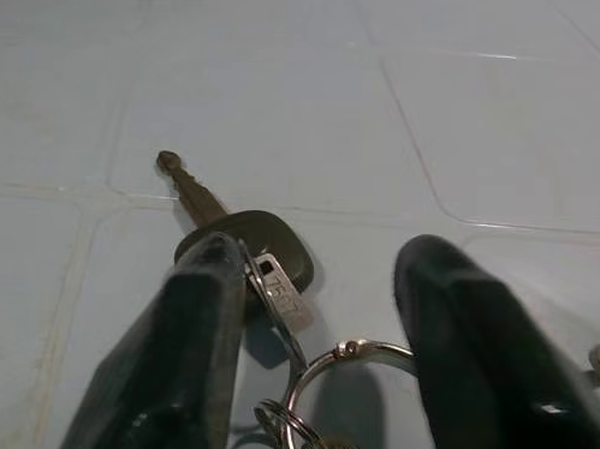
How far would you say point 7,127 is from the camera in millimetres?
165

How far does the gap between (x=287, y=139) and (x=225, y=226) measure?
50mm

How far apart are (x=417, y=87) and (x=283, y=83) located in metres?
0.054

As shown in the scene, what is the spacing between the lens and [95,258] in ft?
0.422

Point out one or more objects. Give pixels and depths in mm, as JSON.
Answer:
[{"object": "keys", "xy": [260, 269], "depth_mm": 117}]

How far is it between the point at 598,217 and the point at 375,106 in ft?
0.272

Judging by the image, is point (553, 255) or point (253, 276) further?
point (553, 255)

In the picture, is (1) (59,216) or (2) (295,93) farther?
(2) (295,93)

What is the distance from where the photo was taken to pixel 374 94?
190 mm

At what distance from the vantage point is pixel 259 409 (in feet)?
0.319

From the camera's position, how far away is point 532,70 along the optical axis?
0.210 meters

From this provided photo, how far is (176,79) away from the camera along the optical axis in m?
0.189

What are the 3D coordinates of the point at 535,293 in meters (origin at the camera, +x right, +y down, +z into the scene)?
(0.062, 0.018, 0.129)

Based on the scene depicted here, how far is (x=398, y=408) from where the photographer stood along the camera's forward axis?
0.338ft

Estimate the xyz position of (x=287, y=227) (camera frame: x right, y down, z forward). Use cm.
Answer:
(-0.4, 0.1, 13.4)

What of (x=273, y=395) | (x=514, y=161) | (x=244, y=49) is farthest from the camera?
(x=244, y=49)

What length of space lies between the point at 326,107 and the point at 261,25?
0.070m

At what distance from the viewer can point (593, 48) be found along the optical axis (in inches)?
8.95
